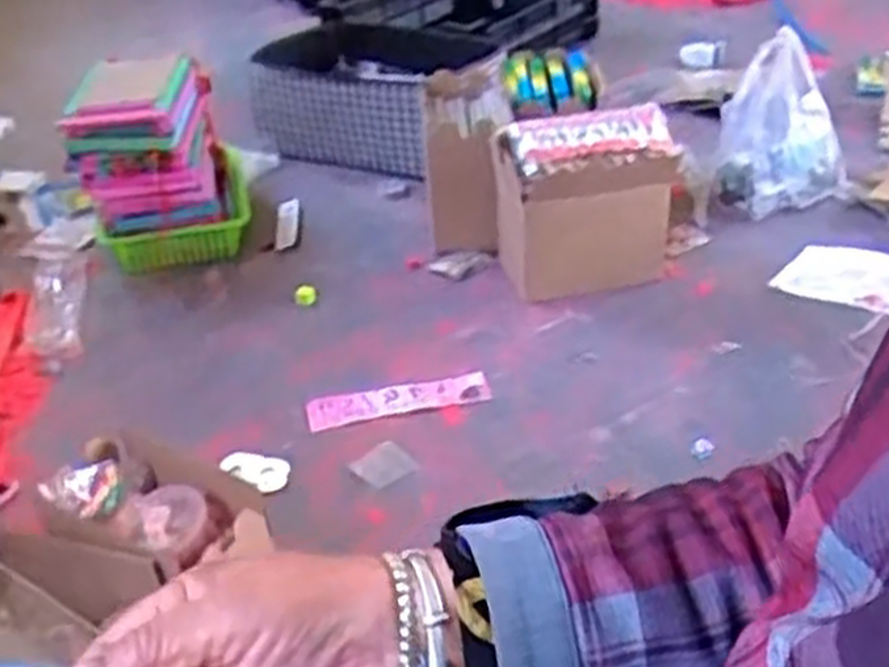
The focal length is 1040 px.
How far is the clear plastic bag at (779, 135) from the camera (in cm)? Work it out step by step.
Edge pixels: (782, 27), (782, 210)
Real span ~ 30.9 cm
Span in the image = 210 - 27 = 183 px
Distance from the camera = focal length * real span / span in the image = 1040 * 30.9 / 183 = 175.6 cm
